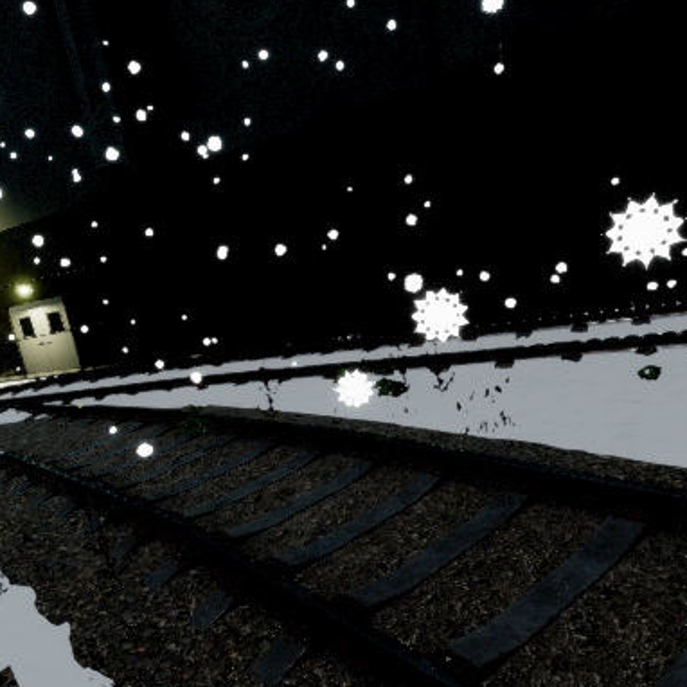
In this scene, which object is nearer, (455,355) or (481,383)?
(481,383)

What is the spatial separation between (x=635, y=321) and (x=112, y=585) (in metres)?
8.71

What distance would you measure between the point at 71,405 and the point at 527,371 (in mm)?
7925

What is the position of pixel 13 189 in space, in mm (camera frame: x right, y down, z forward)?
(-10715, -4967, 17776)

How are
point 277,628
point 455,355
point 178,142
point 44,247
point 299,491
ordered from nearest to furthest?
1. point 277,628
2. point 299,491
3. point 455,355
4. point 178,142
5. point 44,247

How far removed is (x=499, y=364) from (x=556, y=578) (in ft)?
17.5

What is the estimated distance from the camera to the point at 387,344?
451 inches

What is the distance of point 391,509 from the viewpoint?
15.0 feet

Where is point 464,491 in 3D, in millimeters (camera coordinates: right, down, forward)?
(949, 1203, 4702)

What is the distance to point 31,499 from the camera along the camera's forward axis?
20.3 feet

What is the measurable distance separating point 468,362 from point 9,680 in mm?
7090

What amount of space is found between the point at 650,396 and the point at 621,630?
13.7ft

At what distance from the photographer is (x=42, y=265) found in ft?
59.2

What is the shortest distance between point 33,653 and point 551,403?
572 cm

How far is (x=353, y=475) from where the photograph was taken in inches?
209

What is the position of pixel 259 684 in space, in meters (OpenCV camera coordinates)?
(-0.44, 1.78, 2.85)

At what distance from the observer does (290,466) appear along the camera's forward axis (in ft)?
19.2

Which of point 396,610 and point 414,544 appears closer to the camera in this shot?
point 396,610

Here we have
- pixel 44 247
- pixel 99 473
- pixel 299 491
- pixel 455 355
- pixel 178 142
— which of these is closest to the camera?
pixel 299 491

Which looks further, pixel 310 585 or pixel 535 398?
pixel 535 398

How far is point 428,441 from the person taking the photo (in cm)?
608

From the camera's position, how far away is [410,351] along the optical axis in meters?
10.7

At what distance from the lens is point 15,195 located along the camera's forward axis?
17.8m
